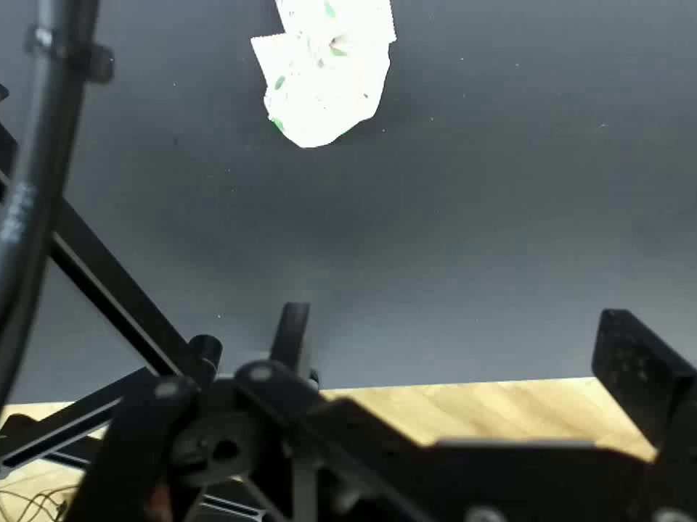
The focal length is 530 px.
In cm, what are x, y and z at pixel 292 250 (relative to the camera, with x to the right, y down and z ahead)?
(-6.0, -1.1, 57.4)

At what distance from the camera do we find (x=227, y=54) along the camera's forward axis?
459 mm

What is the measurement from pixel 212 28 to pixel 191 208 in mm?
174

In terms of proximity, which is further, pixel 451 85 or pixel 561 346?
pixel 561 346

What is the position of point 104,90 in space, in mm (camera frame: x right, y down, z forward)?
(-214, -150, 472)

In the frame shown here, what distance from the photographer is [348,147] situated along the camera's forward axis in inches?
20.06

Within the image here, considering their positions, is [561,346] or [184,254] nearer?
[184,254]

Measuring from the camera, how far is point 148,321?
339 millimetres

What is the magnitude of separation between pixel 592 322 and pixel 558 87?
305mm

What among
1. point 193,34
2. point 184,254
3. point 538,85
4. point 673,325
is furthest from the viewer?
point 673,325

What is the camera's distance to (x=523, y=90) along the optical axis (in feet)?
1.578

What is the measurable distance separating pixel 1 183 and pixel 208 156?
241 mm

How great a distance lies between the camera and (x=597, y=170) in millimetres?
529

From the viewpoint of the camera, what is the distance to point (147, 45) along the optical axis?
1.485 feet

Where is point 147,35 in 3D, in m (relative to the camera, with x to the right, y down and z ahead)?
(-0.168, -0.189, 0.449)

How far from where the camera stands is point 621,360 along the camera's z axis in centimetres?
14.4

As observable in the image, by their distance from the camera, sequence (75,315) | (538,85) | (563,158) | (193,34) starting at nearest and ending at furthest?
(193,34) < (538,85) < (563,158) < (75,315)

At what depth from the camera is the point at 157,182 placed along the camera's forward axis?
52.2 centimetres

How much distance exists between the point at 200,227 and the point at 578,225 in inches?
15.64

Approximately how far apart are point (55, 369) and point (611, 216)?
0.669 m

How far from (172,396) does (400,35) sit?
41.8 cm

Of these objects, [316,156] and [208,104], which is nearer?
[208,104]

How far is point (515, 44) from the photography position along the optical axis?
0.459 metres
